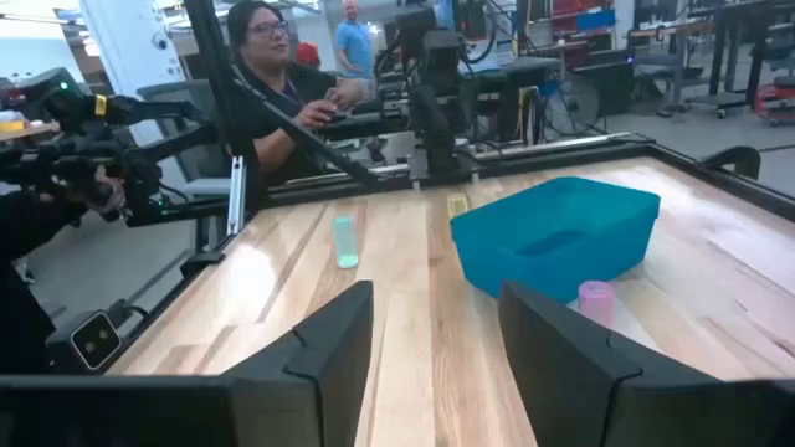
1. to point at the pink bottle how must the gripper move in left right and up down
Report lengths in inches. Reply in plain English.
Go 5.1 inches right and 3.5 inches down.
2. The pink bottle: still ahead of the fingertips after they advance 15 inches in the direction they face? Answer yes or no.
no
